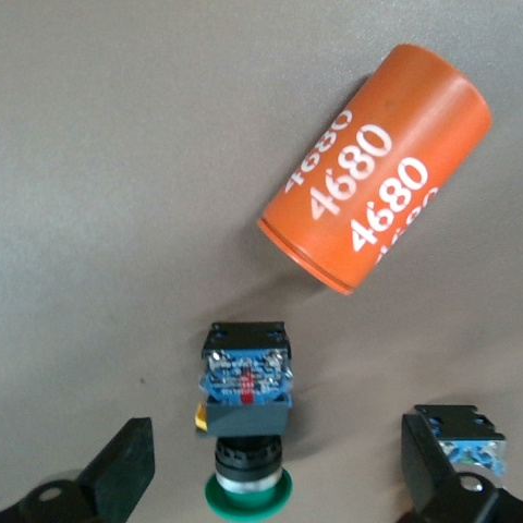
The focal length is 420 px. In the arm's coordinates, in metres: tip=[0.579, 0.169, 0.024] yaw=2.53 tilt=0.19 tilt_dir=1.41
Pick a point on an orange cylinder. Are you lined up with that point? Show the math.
Orange cylinder: at (415, 120)
Going straight down, the gripper lands at: (279, 416)
Offset right in the picture ≈ 0.048 m
Offset up in the picture ≈ 0.112 m
Picture right, in the arm's axes = (cos(yaw), sin(yaw)) = (cos(2.53), sin(2.53)) = (-0.819, 0.574)
Picture up, in the arm's axes = (-sin(yaw), cos(yaw)) = (-0.574, -0.819)
Move = offset right * picture right + offset up * picture up = 0.048 * (-0.819, 0.574) + 0.112 * (-0.574, -0.819) = (-0.104, -0.064) m
Goal = tip + move = (0.579, 0.169) + (-0.104, -0.064) = (0.475, 0.105) m
Length of the move = sqrt((-0.104)^2 + (-0.064)^2) = 0.122 m
Lined up (within 0.02 m)? 0.122 >= 0.02, so no
